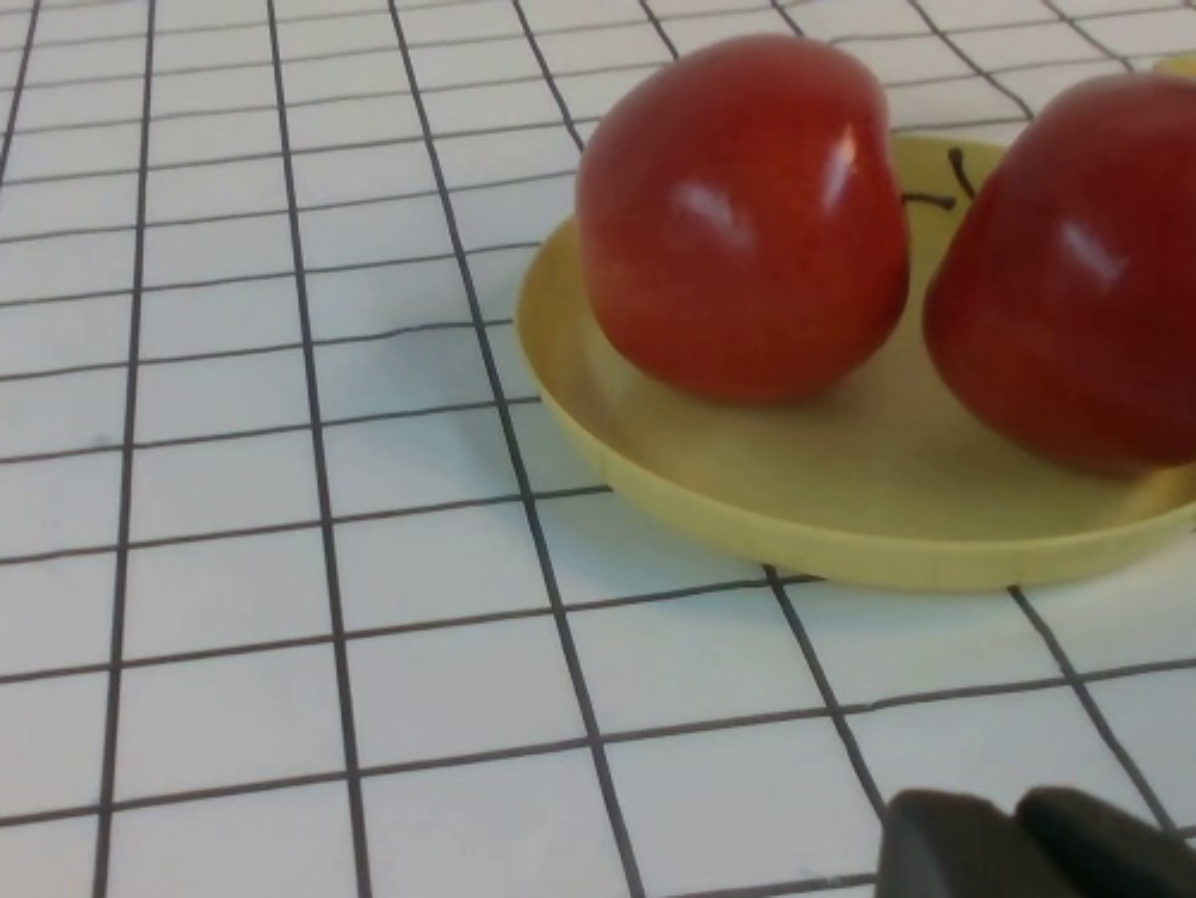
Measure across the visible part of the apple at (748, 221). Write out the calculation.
True size ~ 7.1 cm
Edges: (580, 243), (900, 203)
Apparent size = sqrt((900 - 580)**2 + (243 - 203)**2) = 322 px
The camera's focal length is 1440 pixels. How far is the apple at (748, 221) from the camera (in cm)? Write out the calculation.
Distance = focal length * true size / apparent size = 1440 * 7.1 / 322 = 31.8 cm
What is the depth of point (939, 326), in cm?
32.8
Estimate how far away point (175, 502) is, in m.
0.348
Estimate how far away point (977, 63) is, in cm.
49.9
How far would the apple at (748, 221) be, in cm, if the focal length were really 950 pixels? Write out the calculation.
Distance = focal length * true size / apparent size = 950 * 7.1 / 322 = 20.9 cm
